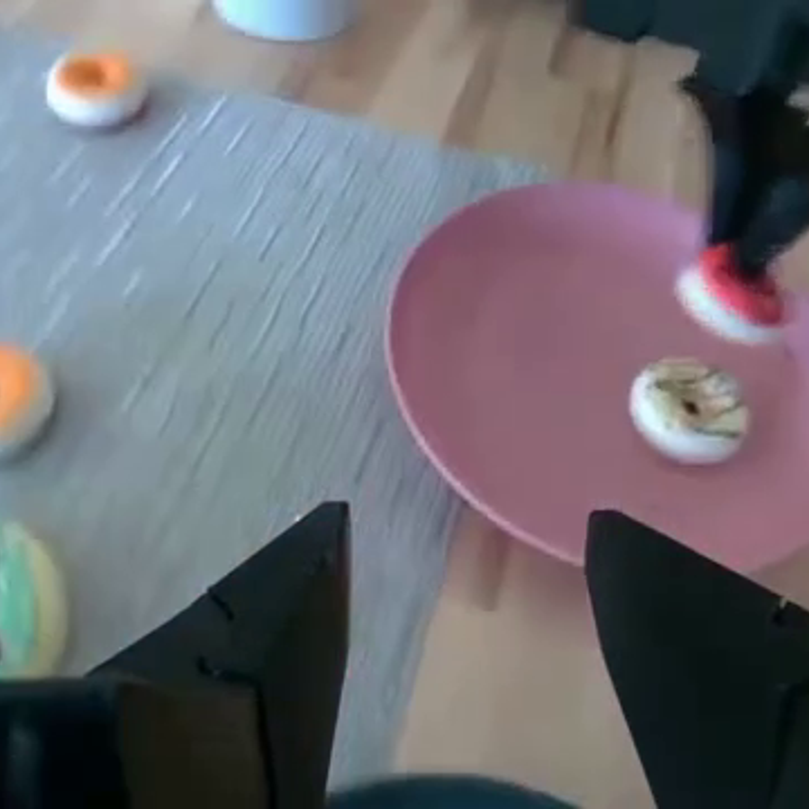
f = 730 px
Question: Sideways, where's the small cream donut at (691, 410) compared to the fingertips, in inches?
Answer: 4.0 inches right

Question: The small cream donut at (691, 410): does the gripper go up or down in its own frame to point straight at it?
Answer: down

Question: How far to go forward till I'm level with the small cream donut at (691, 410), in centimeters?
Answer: 17.9 centimeters

